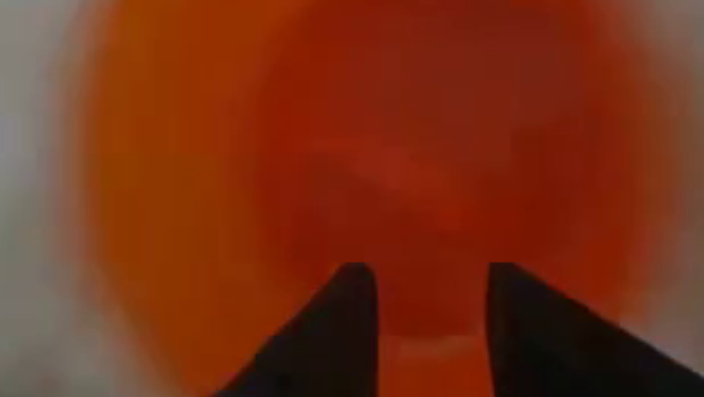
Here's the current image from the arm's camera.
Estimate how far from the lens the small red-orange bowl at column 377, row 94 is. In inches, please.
7 inches

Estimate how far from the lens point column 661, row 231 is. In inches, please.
6 inches

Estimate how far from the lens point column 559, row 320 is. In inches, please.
3 inches

